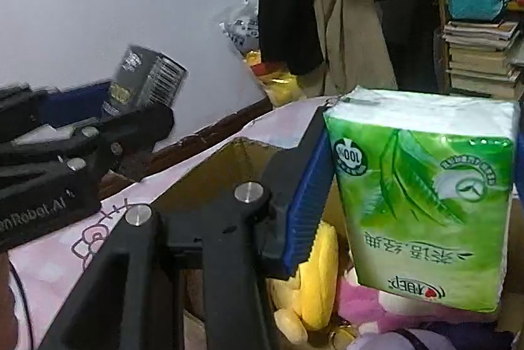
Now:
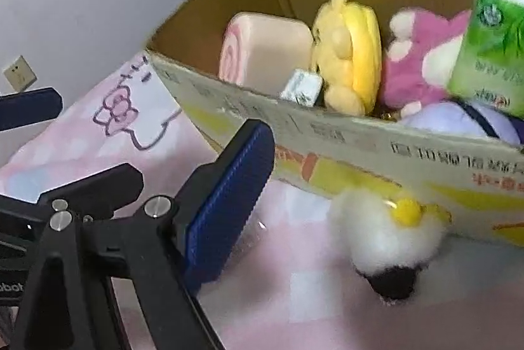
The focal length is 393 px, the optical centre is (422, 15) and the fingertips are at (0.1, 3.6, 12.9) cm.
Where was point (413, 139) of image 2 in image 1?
out of view
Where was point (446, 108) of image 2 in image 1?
[397, 344]
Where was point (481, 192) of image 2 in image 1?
out of view
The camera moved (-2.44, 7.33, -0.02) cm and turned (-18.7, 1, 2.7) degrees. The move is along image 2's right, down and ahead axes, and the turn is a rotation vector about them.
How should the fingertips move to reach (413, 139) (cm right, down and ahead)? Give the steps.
In image 1: out of view, so can't triangulate
Depth by eye ~ 13.9 cm
Right of the camera ~ -0.3 cm
Down from the camera ~ 4.6 cm
From the fingertips = (right, down, depth) - fingertips = (-0.3, 4.6, 13.9) - (0.1, 3.6, 12.9) = (-0.4, 1.0, 1.0) cm
Between the fingers? maybe
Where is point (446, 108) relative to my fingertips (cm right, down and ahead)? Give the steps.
In image 1: (397, 344)
Lens distortion: too large to triangulate
Depth by eye ~ 21.3 cm
Right of the camera = (x - centre x) * depth / focal length = (446 - 422) * 21.3 / 393 = 1.3 cm
Down from the camera = (y - centre y) * depth / focal length = (108 - 15) * 21.3 / 393 = 5.0 cm
From the fingertips = (right, down, depth) - fingertips = (1.3, 5.0, 21.3) - (0.1, 3.6, 12.9) = (1.2, 1.4, 8.4) cm
Between the fingers? no
